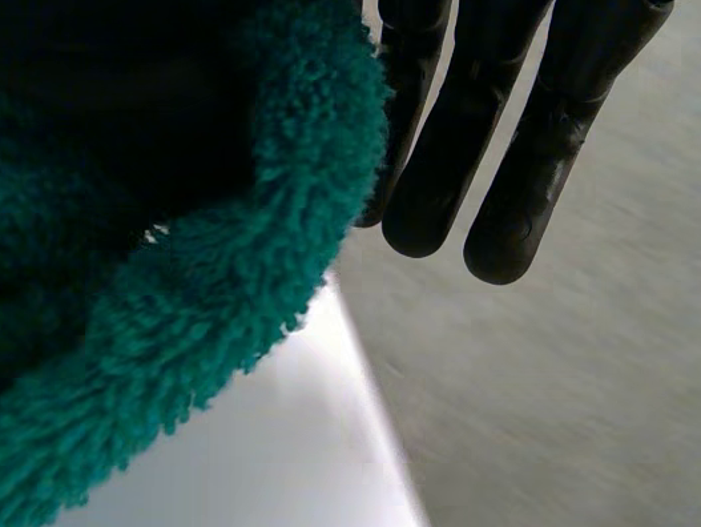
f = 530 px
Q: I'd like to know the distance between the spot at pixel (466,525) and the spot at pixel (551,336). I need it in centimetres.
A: 27.4 cm
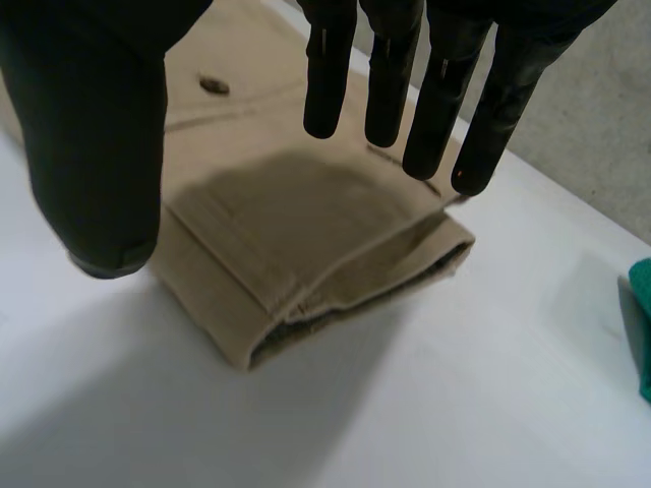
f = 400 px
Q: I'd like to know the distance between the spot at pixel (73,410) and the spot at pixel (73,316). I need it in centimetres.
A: 3.1 cm
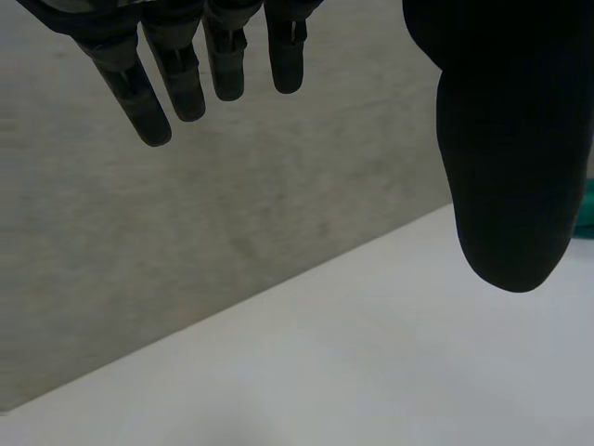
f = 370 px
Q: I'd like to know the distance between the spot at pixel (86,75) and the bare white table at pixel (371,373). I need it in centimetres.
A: 60.2 cm
